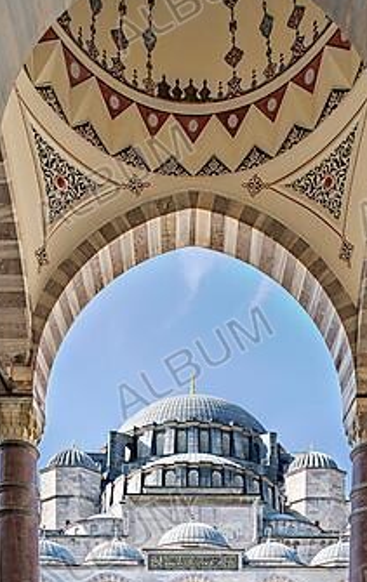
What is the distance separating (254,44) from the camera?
7867 mm

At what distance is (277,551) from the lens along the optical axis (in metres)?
30.3

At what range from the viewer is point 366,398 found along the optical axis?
810cm

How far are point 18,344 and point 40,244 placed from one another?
2.75 ft

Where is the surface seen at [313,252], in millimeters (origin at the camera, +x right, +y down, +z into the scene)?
(1098, -318, 8171)

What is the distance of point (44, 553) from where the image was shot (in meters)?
30.9

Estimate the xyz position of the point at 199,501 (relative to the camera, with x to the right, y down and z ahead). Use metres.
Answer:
(0.56, 7.57, 34.20)

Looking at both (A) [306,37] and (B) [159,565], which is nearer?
(A) [306,37]

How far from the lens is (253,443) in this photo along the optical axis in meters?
39.1

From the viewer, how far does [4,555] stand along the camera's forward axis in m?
7.72

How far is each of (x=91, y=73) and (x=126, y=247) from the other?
1.46 meters

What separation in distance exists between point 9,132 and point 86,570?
25.2 m

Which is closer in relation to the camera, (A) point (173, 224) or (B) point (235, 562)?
(A) point (173, 224)

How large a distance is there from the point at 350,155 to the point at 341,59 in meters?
0.74

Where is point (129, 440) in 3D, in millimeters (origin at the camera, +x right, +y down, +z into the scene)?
(-2270, 6275, 40135)

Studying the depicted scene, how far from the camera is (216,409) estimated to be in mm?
39162

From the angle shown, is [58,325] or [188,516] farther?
[188,516]

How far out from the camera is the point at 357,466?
8.21 meters

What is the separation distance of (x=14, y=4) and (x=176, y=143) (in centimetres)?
495

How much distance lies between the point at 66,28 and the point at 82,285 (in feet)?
6.82

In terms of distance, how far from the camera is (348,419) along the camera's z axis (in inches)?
332
